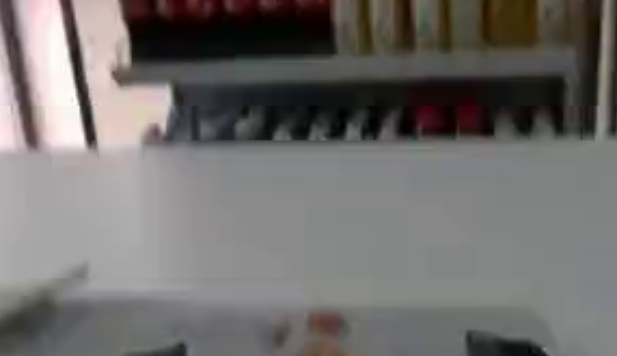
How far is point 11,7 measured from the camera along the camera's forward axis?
7.154 ft

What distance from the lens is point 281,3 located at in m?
1.34

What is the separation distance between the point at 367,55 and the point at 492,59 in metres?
0.22

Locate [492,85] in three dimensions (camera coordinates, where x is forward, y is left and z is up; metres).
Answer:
(1.332, -0.343, 0.171)

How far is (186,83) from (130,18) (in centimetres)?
18.7

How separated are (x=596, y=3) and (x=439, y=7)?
0.860 ft

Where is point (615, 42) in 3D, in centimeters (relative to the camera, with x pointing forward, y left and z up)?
(112.2, -48.2, 21.2)

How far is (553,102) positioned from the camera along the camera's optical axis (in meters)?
1.31

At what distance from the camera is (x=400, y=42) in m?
1.30

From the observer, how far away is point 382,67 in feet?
4.21

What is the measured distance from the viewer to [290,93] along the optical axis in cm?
143.3

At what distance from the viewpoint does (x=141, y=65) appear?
1458 millimetres

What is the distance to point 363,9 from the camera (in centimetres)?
131.4
